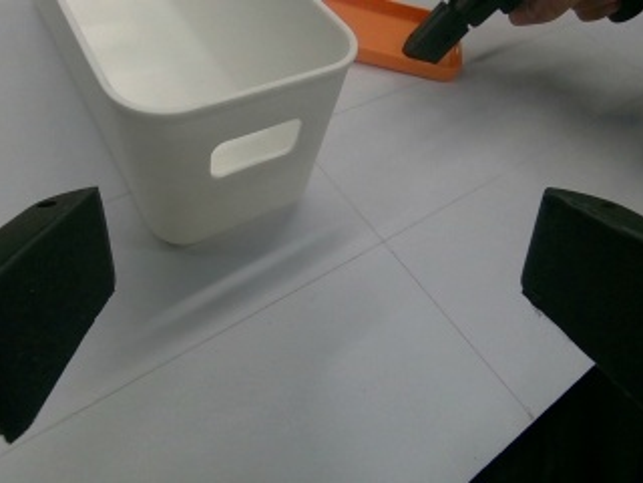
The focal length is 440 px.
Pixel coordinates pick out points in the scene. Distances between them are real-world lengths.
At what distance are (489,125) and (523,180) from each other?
0.161 ft

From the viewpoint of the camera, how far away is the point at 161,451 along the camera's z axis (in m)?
0.165

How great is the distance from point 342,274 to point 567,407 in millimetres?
121

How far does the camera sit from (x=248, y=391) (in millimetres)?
184

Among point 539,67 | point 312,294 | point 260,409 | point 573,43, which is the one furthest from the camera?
point 573,43

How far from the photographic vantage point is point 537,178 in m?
0.290

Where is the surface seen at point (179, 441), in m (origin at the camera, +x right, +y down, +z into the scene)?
(-0.056, 0.079, 0.168)

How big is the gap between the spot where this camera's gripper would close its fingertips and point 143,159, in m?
0.083

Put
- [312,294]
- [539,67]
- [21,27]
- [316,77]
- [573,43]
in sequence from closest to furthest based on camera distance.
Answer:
[316,77] < [312,294] < [21,27] < [539,67] < [573,43]

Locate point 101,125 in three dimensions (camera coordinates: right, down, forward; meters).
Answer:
(-0.119, -0.062, 0.227)

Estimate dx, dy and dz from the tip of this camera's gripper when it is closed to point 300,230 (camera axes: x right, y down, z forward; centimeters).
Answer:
(-0.8, -0.1, 12.6)

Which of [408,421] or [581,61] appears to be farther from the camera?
[581,61]

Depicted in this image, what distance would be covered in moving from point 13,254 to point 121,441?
133mm

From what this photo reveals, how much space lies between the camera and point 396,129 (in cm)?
29.1

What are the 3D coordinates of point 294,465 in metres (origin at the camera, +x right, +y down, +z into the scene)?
(-0.011, 0.089, 0.172)

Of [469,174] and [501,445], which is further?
[469,174]

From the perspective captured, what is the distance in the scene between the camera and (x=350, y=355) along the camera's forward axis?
0.663 ft

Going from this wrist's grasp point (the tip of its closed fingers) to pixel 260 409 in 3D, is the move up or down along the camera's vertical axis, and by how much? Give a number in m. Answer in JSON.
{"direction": "down", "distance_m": 0.075}

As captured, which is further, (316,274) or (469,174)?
(469,174)

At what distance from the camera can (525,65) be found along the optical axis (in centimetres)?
36.0

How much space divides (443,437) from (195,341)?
0.115 m

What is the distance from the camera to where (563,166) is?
0.987ft

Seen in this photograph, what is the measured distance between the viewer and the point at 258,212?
22.3 centimetres

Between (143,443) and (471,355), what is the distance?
0.151m

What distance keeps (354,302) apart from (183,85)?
17.7cm

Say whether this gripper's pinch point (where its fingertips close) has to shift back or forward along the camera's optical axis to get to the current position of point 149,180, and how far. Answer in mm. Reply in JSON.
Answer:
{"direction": "forward", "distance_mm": 59}

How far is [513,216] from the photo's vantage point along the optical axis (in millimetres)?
268
